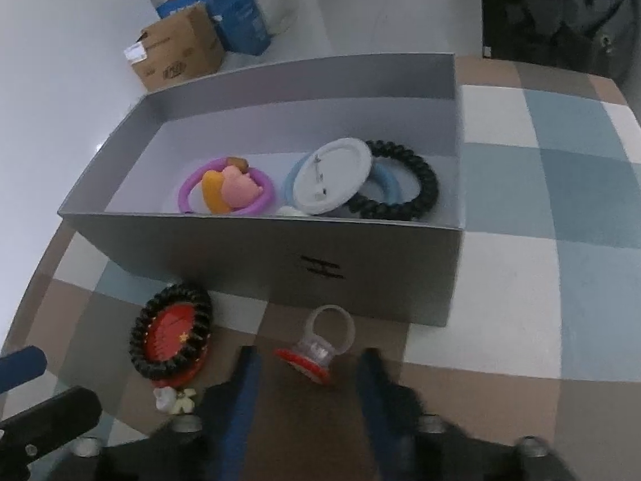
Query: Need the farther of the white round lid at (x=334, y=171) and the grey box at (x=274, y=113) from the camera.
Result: the grey box
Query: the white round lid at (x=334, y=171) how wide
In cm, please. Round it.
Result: 4 cm
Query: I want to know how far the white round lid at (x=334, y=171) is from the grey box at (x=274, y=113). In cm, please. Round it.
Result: 6 cm
